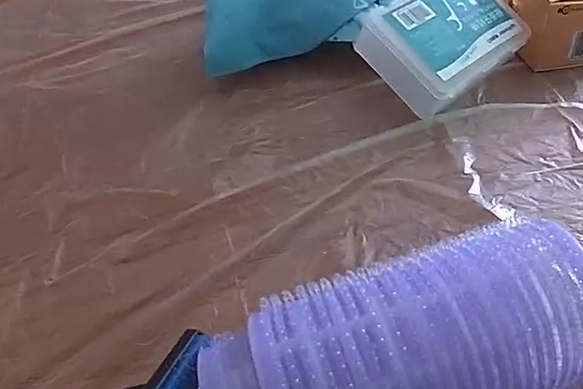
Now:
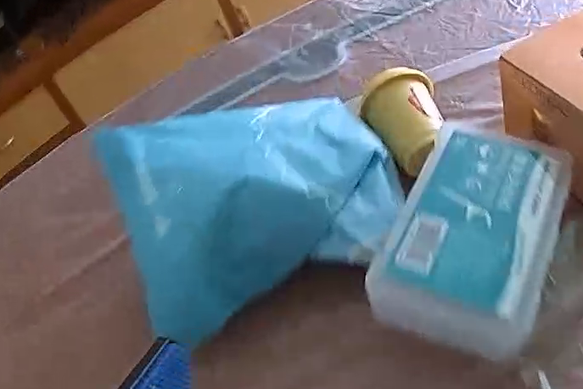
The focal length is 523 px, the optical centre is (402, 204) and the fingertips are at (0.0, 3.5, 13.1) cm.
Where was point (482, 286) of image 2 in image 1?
[438, 56]
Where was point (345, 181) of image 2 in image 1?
out of view
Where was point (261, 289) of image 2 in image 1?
[285, 53]
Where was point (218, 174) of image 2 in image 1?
out of view
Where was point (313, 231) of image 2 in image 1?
[337, 20]
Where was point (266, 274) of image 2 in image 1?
[293, 41]
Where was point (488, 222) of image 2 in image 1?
[459, 28]
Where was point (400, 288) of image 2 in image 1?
[388, 27]
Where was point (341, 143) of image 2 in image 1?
out of view
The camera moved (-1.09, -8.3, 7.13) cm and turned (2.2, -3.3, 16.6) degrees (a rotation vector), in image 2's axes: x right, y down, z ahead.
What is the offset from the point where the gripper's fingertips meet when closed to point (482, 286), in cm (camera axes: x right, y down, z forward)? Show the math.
Same point in image 1: (438, 56)
Lens distortion: small
Without the rotation = (438, 56) rotated by (-2.2, 3.3, -16.6) degrees = (427, 68)
Shift in y = 68 − 286 = -218 px
Pixels from centre = 68 − 204 = -136 px
Depth = (focal length × move down − pixels from centre × move ahead) / shift = (523 × (-8.3) − (-136) × 7.13) / (-218) = (-4340.9 − (-969.68)) / (-218) = -3371.22 / (-218) = 15.5 cm
Right of the camera = (x − centre x) × depth / focal length = (482 − 402) × 15.5 / 523 = 2.4 cm
Down from the camera = (y − centre y) × depth / focal length = (286 − 204) × 15.5 / 523 = 2.4 cm
From the fingertips = (right, down, depth) − fingertips = (2.4, 2.4, 15.5) − (0.0, 3.5, 13.1) = (2.4, -1.1, 2.4) cm
Between the fingers? no
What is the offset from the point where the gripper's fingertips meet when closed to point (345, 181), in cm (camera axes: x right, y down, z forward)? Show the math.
Same point in image 1: out of view, so can't triangulate
Depth ≈ 18.7 cm
Right of the camera = (x − centre x) × depth / focal length = (345 − 402) × 18.7 / 523 = -2.0 cm
Down from the camera = (y − centre y) × depth / focal length = (181 − 204) × 18.7 / 523 = -0.8 cm
From the fingertips = (right, down, depth) − fingertips = (-2.0, -0.8, 18.7) − (0.0, 3.5, 13.1) = (-2.0, -4.3, 5.6) cm
Between the fingers? no
